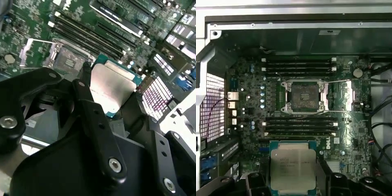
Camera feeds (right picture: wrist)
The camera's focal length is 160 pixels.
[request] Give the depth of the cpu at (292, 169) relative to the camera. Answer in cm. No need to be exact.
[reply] Maybe 15 centimetres.
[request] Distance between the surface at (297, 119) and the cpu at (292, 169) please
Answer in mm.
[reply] Roughly 205 millimetres.
